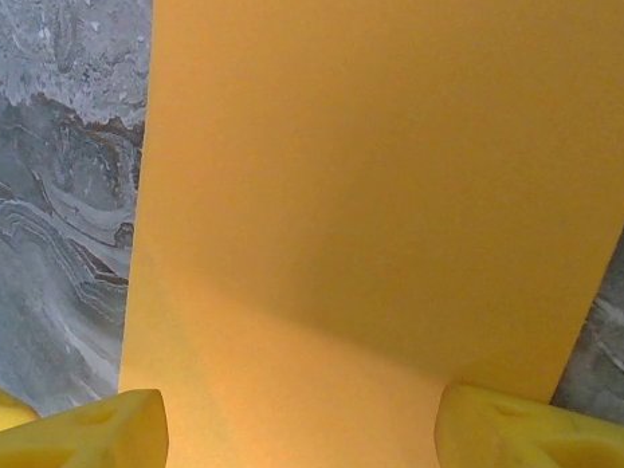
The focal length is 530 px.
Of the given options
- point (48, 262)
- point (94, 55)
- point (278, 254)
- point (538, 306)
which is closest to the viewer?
point (538, 306)

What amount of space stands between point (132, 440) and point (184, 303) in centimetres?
5.3

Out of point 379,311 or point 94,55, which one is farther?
point 94,55

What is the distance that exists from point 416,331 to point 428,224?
0.065 feet

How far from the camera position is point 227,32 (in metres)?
0.102

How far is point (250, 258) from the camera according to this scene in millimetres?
112

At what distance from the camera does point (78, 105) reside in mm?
137

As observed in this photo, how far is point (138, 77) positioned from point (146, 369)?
3.06 inches

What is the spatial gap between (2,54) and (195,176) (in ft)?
0.288

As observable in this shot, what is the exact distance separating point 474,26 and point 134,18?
0.261ft

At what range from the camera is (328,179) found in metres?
0.097

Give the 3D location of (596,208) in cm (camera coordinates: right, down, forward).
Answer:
(4.0, -0.4, 7.3)

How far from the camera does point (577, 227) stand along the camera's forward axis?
75 millimetres

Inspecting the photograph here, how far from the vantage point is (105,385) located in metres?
0.161

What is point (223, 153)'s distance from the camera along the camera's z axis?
11.0 cm

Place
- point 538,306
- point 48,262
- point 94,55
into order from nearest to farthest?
point 538,306
point 94,55
point 48,262

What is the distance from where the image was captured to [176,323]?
0.132m

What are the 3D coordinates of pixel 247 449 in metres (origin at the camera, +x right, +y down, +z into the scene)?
(-0.015, 0.051, 0.126)

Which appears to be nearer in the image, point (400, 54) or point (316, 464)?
point (400, 54)

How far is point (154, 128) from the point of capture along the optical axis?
121 mm

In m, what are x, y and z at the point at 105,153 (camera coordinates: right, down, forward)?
(-0.054, -0.021, 0.136)

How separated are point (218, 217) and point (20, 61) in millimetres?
86
